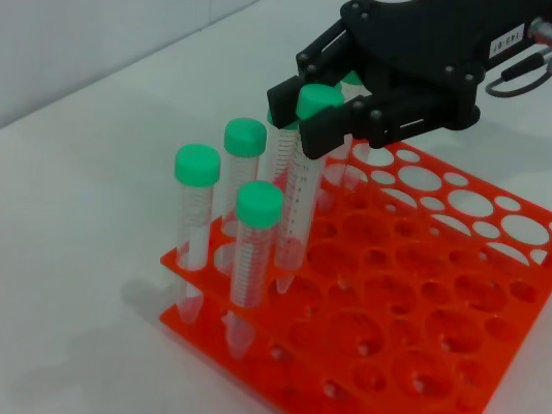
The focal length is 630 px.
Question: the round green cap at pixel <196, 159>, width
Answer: 1.9 cm

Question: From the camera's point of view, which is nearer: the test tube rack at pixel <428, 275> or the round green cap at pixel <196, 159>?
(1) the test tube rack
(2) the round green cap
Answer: 2

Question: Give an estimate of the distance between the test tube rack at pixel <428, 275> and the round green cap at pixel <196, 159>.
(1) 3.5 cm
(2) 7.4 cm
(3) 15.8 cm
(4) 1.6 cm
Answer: 3

